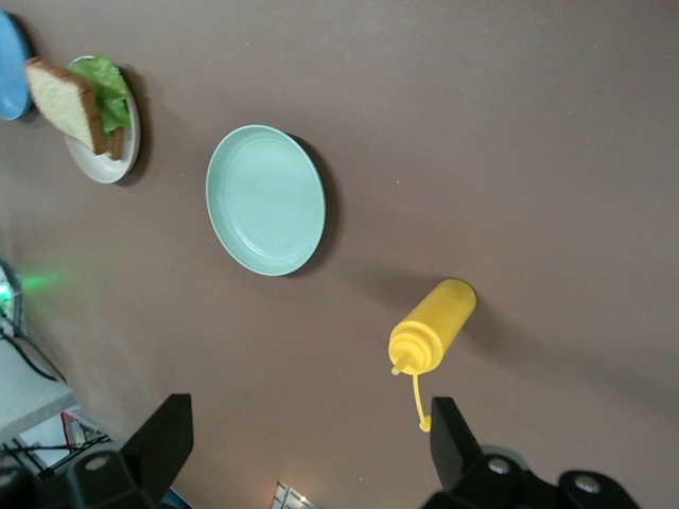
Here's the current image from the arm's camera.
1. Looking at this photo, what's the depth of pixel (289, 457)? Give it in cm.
That's 67.8 cm.
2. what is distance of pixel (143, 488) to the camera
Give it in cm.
It's roughly 11.3 cm from the lens.
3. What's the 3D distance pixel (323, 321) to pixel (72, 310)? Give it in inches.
My estimate is 27.0 in.
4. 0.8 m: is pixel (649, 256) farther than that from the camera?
No.
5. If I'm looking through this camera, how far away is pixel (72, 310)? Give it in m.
0.924 m from the camera.
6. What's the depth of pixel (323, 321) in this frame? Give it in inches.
Roughly 22.4 in.
